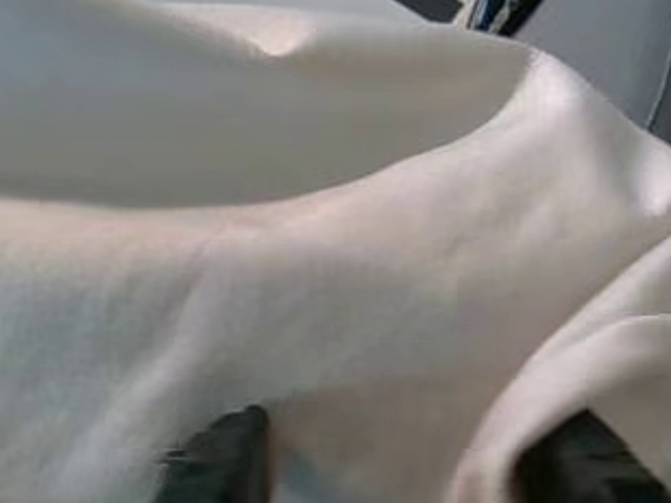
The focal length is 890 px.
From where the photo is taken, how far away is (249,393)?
111mm

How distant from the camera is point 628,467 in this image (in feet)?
0.270

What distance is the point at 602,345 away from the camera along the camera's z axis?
0.346ft

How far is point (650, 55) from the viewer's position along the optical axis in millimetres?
864
